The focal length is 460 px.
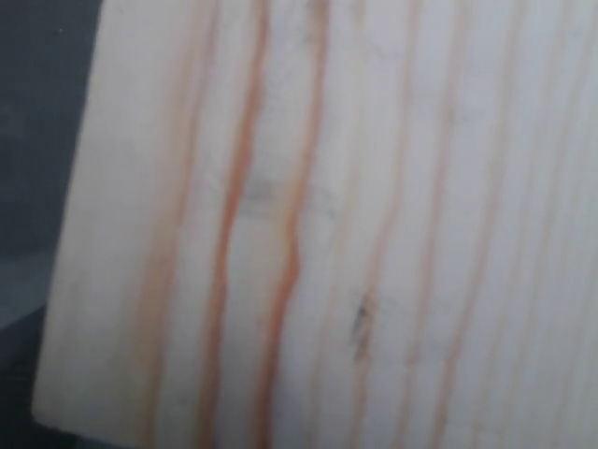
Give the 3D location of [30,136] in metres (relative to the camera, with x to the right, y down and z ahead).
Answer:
(-0.078, -0.020, 0.136)

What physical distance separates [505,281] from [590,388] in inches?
0.66

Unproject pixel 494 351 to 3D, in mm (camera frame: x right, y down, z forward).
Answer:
(24, 18, 56)

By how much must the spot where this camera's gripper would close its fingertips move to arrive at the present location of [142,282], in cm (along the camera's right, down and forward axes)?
(-2.0, -2.3, -6.5)

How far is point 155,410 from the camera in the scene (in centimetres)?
5.6

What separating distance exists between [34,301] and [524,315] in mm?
135

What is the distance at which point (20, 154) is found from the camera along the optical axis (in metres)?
0.14

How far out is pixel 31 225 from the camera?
138 mm

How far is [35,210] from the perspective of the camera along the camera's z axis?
13.8 centimetres

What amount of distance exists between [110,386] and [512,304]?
4.9cm

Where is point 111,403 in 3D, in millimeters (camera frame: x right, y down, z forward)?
(-22, 24, 56)

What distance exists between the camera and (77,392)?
56 mm

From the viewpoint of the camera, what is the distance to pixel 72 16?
134 mm

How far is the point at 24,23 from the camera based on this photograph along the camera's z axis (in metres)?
0.13

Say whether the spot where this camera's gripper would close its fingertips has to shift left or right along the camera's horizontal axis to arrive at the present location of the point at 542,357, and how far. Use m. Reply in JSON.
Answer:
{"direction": "right", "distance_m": 0.028}

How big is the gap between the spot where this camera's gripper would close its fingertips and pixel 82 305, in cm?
7.3

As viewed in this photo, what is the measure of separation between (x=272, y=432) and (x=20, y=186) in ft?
0.39

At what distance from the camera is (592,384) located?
0.06 metres

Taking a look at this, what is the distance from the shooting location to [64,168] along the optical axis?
0.14 m

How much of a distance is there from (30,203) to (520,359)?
135 millimetres

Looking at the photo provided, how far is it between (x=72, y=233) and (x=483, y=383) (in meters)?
0.05
